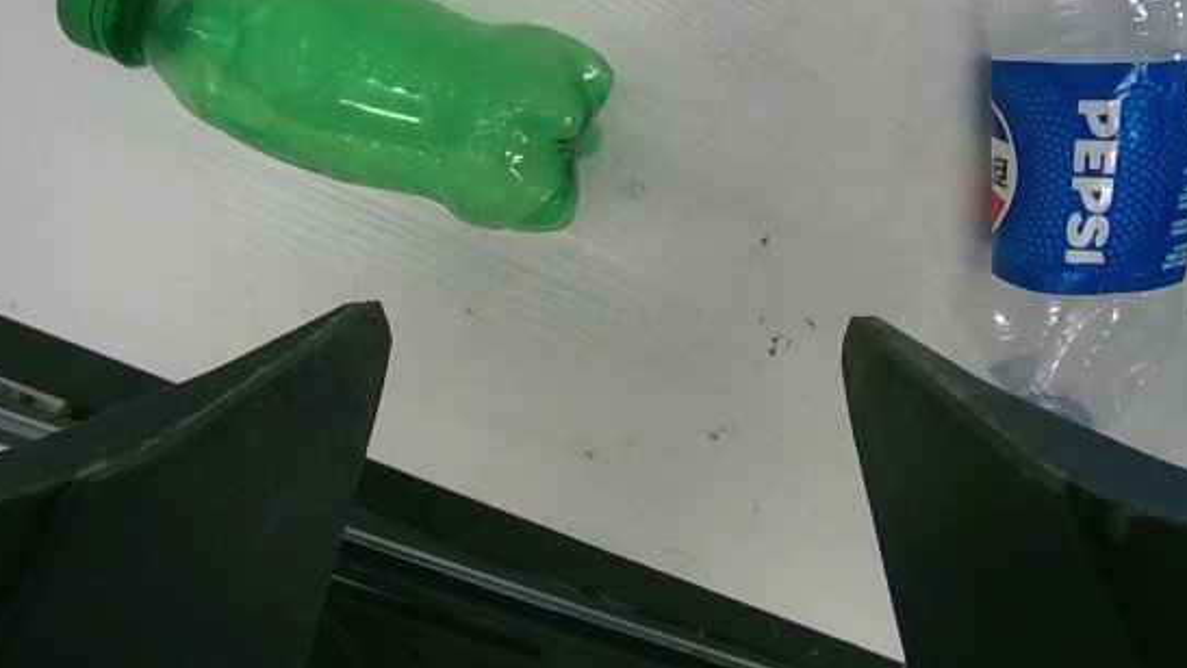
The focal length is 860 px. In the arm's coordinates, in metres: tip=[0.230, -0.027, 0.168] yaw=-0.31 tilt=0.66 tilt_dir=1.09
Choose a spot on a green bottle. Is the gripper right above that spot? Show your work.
Green bottle: pixel (333, 70)
Where the gripper would land: (581, 205)
Gap right in the image ≈ -0.066 m
Gap up in the image ≈ 0.039 m
Image right, in the arm's axes = (cos(yaw), sin(yaw)) = (cos(-0.31), sin(-0.31)) = (0.952, -0.305)
Image up, in the arm's axes = (-sin(yaw), cos(yaw)) = (0.305, 0.952)
Move = gap right * image right + gap up * image up = -0.066 * (0.952, -0.305) + 0.039 * (0.305, 0.952) = (-0.051, 0.057) m
Target = tip + move = (0.230, -0.027) + (-0.051, 0.057) = (0.179, 0.030) m
Length of the move = sqrt((-0.051)^2 + 0.057^2) = 0.076 m
Lined up (within 0.02 m)? 0.076 >= 0.02, so no
